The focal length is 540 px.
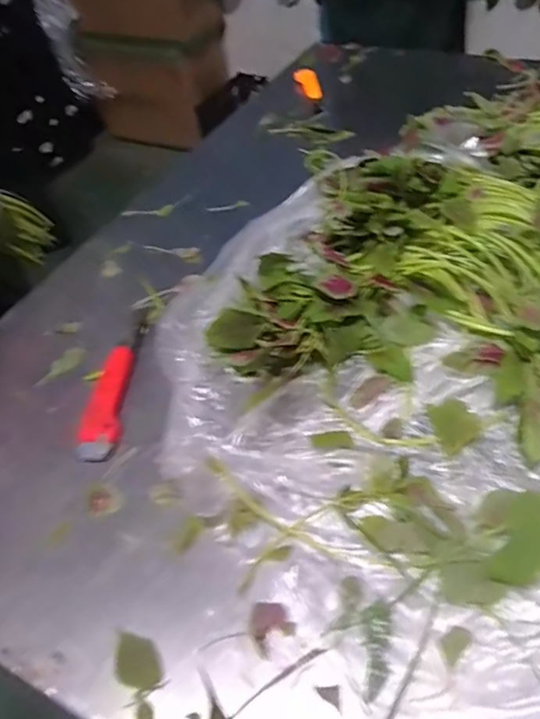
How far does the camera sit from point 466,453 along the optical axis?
0.516 meters

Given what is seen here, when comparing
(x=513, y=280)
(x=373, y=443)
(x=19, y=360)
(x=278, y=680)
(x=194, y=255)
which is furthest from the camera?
(x=194, y=255)

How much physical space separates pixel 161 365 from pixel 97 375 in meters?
0.078

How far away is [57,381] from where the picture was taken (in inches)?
25.67

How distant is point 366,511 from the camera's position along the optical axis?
1.601 feet

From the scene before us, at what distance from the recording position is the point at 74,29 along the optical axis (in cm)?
162.9

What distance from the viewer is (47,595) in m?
0.505

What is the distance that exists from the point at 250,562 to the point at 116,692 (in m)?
0.130

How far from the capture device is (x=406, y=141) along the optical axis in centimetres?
76.1

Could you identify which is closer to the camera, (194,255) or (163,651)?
(163,651)

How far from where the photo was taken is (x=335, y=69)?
107.4 centimetres

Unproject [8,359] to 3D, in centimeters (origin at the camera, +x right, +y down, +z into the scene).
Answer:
(-30.5, -0.4, 66.6)

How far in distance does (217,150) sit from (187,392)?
559mm

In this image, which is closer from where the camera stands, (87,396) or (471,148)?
(87,396)

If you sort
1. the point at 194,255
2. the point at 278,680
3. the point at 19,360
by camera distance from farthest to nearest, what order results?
the point at 194,255, the point at 19,360, the point at 278,680

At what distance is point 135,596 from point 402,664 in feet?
0.732

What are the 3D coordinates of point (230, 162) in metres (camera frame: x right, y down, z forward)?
(-0.070, -0.360, 0.949)

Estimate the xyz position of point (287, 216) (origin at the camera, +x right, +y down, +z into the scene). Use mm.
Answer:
(27, -215, 784)

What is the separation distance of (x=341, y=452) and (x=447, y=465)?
0.100 meters

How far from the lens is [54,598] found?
500 millimetres

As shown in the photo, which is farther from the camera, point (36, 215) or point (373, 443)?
point (36, 215)

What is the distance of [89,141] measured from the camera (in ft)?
6.464

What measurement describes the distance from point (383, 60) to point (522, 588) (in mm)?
1040
